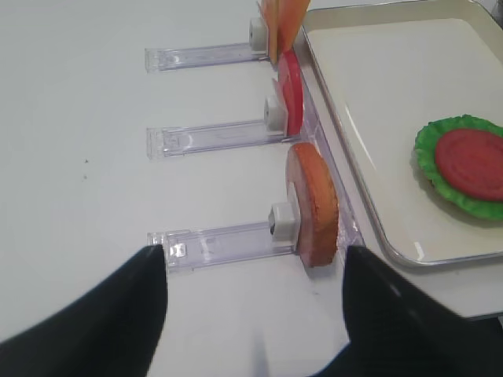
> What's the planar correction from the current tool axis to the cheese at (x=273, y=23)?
right 1.0 inches, up 2.6 inches
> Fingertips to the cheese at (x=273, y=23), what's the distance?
roughly 14.6 inches
